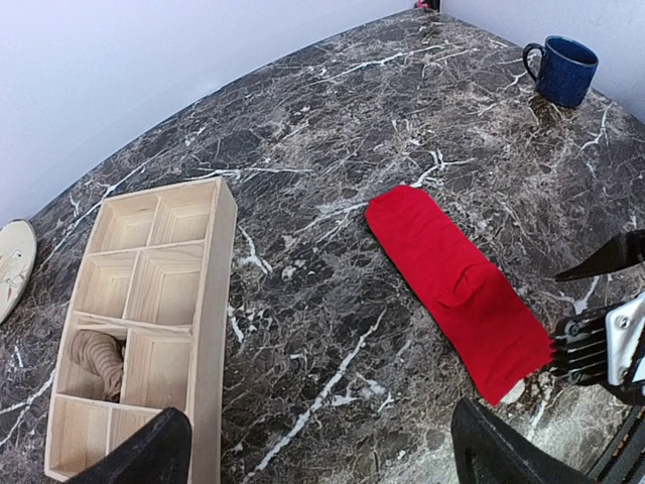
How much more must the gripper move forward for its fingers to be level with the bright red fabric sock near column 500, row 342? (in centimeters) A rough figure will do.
14 cm
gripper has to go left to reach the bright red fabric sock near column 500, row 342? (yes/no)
no
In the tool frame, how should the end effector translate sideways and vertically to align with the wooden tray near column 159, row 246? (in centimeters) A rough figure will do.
15 cm left / 4 cm down
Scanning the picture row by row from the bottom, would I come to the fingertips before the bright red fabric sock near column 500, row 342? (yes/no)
yes
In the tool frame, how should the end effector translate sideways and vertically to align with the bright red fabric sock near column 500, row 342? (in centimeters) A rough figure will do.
15 cm right / 9 cm down
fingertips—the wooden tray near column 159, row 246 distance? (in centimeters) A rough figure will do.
27 cm
